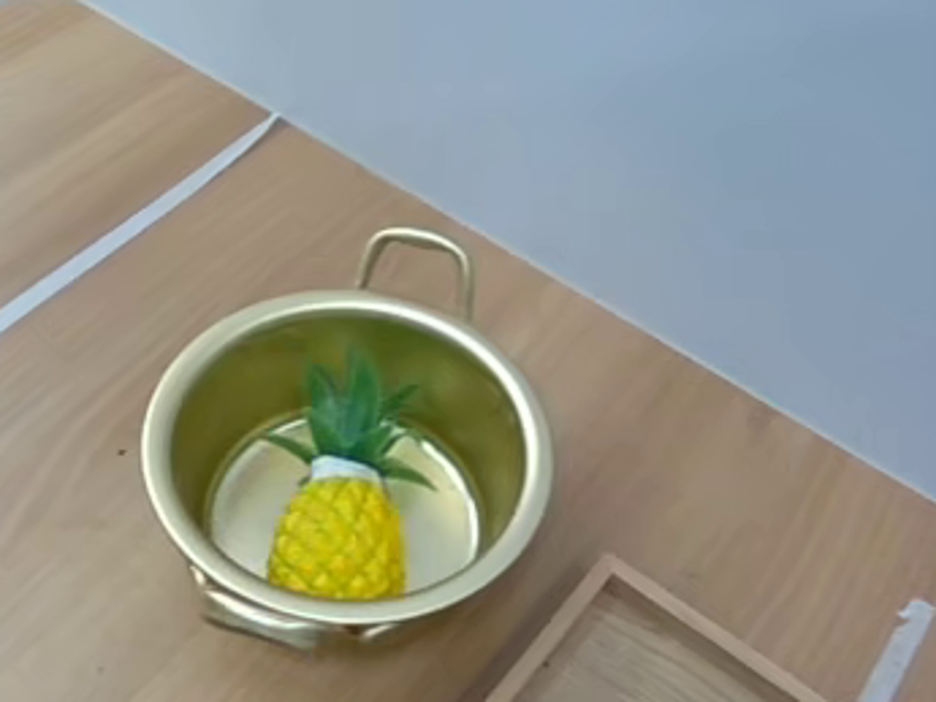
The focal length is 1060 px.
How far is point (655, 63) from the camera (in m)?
0.458
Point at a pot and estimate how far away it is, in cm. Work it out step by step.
Location: (221, 486)
Opposite edges: (170, 535), (516, 371)
Size in the image = sqrt((516 - 170)^2 + (535 - 371)^2) = 383 px
Physical size ≈ 16.1 cm
Distance from the camera = focal length * physical size / size in the image = 1060 * 16.1 / 383 = 44.6 cm
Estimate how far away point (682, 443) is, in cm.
52.9
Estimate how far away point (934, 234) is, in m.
0.428
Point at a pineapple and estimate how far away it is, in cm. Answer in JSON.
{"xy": [340, 532], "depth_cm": 41.7}
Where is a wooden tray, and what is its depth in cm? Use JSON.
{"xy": [630, 654], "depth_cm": 45.2}
